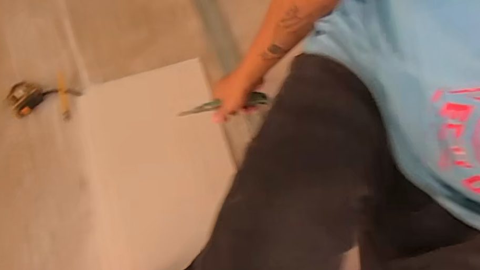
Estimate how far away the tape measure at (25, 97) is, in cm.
80.1
